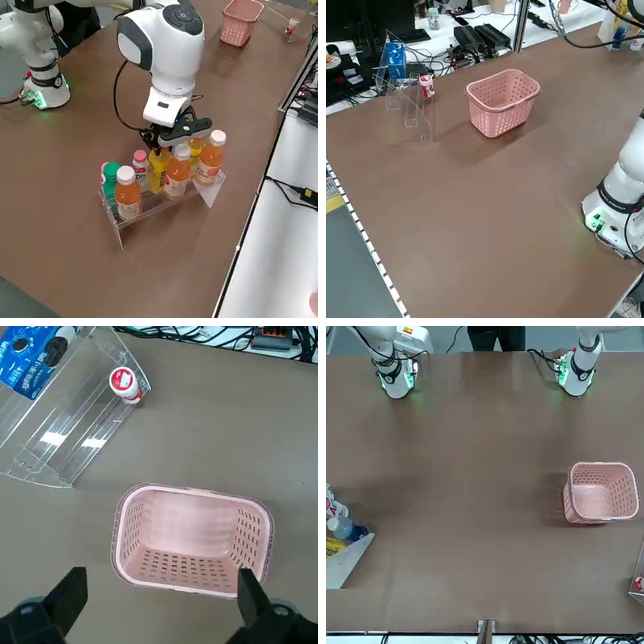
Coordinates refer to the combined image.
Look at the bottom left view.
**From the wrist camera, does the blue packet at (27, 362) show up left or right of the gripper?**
left

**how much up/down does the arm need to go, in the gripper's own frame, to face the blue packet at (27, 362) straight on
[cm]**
up: 20.8

